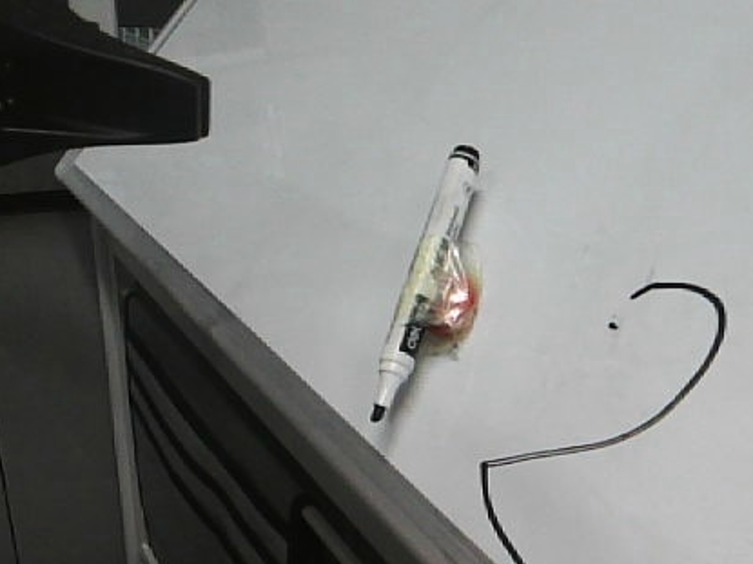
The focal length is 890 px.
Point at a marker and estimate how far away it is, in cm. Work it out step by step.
Position in the image: (449, 211)
Edges: (377, 421), (469, 148)
Span in the image = sqrt((469 - 377)**2 + (421 - 148)**2) = 288 px
Actual span ~ 13.1 cm
Depth = focal length * actual span / span in the image = 890 * 13.1 / 288 = 40.5 cm
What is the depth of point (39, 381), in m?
0.951
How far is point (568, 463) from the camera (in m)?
0.320
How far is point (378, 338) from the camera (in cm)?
42.0
